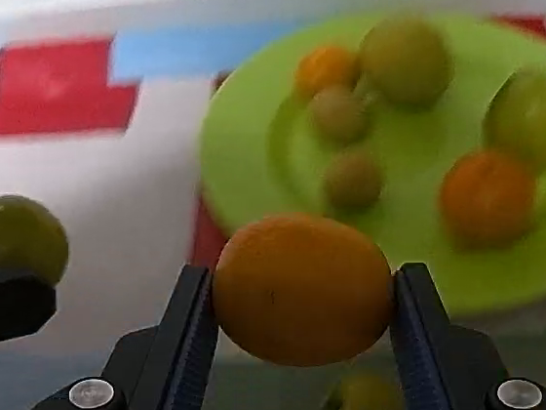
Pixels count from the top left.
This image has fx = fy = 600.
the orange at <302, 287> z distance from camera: 106 millimetres.
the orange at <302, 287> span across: 33 millimetres.
